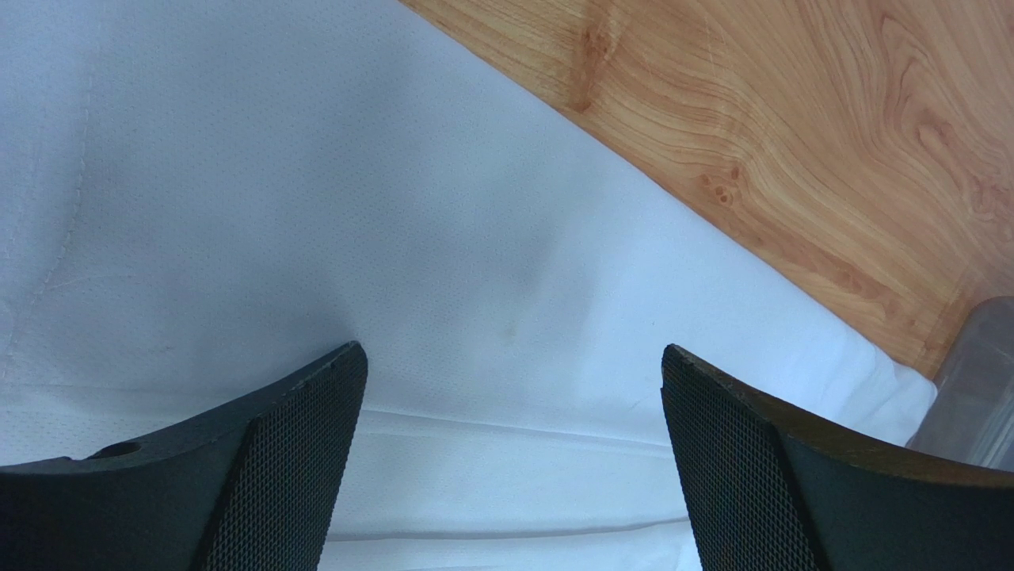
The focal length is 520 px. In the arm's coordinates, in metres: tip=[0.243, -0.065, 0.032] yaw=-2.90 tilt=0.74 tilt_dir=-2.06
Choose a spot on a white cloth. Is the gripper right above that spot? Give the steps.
White cloth: pixel (294, 187)
Where the gripper would land: (469, 323)
Error right in the image ≈ -0.049 m
Error up in the image ≈ 0.048 m
Image right, in the arm's axes = (cos(yaw), sin(yaw)) = (cos(-2.90), sin(-2.90)) = (-0.971, -0.239)
Image up, in the arm's axes = (-sin(yaw), cos(yaw)) = (0.239, -0.971)
Move = error right × image right + error up × image up = -0.049 × (-0.971, -0.239) + 0.048 × (0.239, -0.971) = (0.059, -0.035) m
New position = tip + move = (0.243, -0.065) + (0.059, -0.035) = (0.302, -0.100) m
Length of the move = √(0.059² + (-0.035)²) = 0.069 m
Lined up (within 0.02 m)? 0.069 ≥ 0.02, so no
